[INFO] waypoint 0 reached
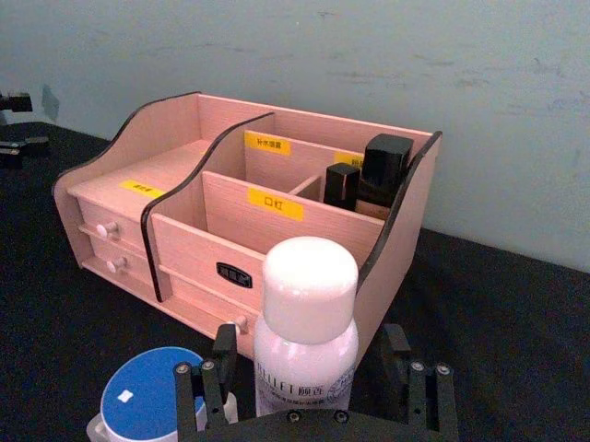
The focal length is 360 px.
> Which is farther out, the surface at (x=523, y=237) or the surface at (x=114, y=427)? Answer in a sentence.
The surface at (x=523, y=237) is farther.
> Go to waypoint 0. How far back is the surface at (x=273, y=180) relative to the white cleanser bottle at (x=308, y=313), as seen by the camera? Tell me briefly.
By about 221 mm.
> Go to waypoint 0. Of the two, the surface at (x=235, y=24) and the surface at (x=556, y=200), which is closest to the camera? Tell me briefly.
Looks like the surface at (x=556, y=200).
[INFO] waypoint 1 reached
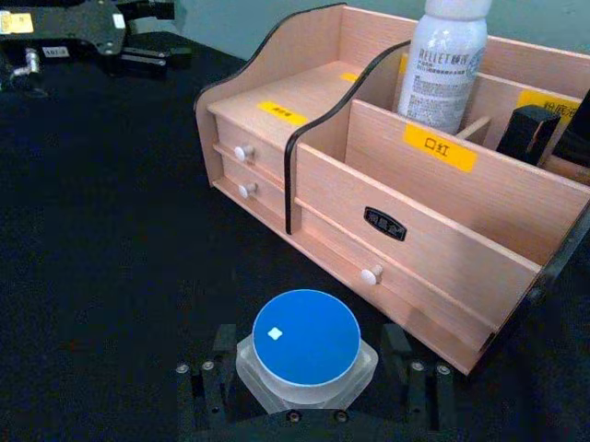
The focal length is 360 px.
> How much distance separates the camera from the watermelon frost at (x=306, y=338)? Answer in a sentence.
It's 177 mm away.
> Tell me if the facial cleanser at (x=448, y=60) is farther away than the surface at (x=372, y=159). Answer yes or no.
no
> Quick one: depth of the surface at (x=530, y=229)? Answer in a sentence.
It's roughly 213 mm from the lens.
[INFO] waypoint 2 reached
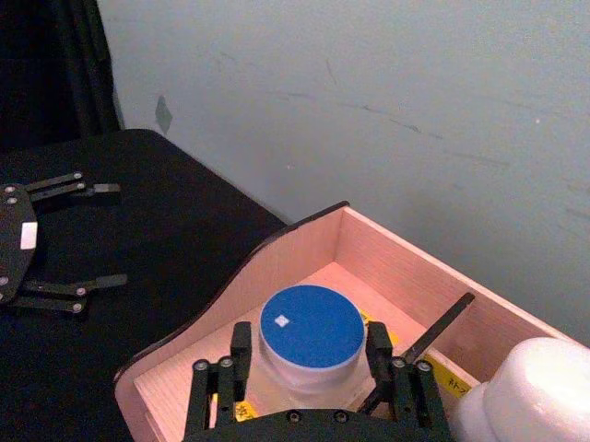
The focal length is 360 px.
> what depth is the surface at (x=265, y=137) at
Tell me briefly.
Roughly 468 mm from the viewpoint.
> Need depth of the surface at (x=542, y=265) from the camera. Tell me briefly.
Roughly 273 mm.
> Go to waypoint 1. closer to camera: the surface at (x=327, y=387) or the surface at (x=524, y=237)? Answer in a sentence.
The surface at (x=327, y=387) sits closer.
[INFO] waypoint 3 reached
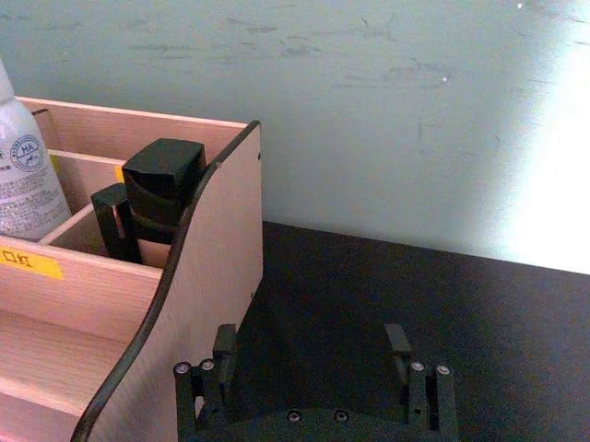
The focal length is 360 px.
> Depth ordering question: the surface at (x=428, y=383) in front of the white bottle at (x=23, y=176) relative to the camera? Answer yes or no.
yes
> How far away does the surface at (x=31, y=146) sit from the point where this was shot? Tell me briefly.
Roughly 183 mm.
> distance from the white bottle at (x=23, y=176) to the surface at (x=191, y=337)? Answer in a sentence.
That's roughly 118 mm.
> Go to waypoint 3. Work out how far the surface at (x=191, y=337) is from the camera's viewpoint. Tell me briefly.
Somewhere near 187 mm.
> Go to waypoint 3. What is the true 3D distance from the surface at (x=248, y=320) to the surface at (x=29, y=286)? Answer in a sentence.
I'd say 141 mm.
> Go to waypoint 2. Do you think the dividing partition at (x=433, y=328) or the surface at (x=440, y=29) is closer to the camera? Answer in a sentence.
The nearer one is the dividing partition at (x=433, y=328).
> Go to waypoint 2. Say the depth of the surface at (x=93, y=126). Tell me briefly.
794 mm or so.
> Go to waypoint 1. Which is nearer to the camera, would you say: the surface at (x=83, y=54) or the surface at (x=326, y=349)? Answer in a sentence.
The surface at (x=326, y=349) is nearer.
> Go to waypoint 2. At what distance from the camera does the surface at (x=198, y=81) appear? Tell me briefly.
Looks like 537 mm.
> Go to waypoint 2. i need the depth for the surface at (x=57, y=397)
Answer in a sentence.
I'd estimate 281 mm.
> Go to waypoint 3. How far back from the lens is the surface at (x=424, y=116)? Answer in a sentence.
Its depth is about 302 mm.
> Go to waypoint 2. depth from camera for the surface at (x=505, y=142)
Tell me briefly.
Maybe 261 mm.
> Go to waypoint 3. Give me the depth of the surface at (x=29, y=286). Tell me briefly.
Roughly 195 mm from the viewpoint.
